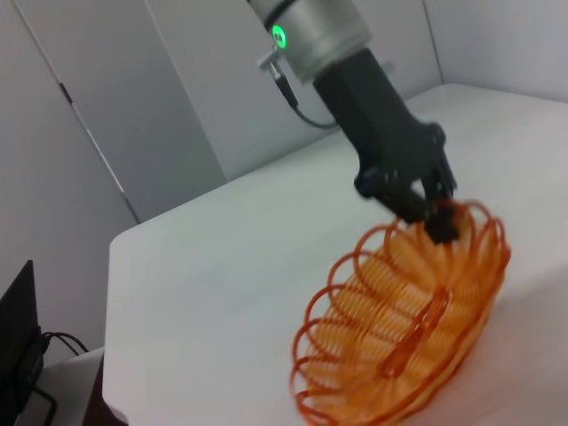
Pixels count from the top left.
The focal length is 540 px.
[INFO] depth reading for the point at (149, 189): 42.4 inches
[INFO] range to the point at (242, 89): 32.3 inches
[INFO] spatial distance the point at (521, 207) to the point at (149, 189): 30.2 inches
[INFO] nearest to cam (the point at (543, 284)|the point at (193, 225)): the point at (543, 284)
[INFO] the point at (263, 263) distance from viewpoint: 22.8 inches
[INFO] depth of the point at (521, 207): 19.2 inches
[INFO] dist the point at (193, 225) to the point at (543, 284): 18.9 inches
